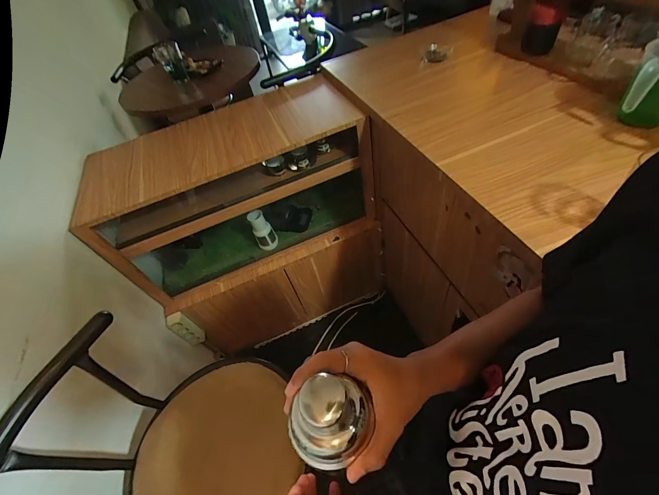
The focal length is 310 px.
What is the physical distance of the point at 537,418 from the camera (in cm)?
20.6

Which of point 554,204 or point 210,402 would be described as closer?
point 554,204

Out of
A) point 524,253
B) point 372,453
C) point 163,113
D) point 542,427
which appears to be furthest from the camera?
point 163,113

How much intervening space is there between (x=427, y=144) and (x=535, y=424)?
0.66m

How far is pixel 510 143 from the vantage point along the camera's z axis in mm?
705

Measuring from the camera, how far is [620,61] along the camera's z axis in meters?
0.76

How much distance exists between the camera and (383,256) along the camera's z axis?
4.531 ft

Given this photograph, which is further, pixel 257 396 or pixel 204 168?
pixel 204 168

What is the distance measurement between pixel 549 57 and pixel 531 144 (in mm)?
395

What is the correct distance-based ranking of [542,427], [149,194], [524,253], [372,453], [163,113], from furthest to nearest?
[163,113]
[149,194]
[524,253]
[372,453]
[542,427]

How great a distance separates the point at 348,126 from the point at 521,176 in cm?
52.8

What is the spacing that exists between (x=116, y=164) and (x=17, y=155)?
0.784 feet

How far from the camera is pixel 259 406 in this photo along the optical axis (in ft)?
2.16

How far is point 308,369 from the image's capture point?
283 mm

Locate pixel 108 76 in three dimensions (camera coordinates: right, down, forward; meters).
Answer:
(-1.179, -0.911, 1.637)

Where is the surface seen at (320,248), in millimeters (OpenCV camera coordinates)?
(-35, 4, 1233)

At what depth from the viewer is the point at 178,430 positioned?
2.069 feet

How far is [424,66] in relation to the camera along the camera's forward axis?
1.01 meters

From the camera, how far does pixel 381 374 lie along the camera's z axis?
0.30m

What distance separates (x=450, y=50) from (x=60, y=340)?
1344 millimetres

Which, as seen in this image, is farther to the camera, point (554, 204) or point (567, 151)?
point (567, 151)

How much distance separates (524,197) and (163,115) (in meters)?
1.36

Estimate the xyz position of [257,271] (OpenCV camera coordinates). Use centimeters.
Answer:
(-28.5, 9.6, 120.5)
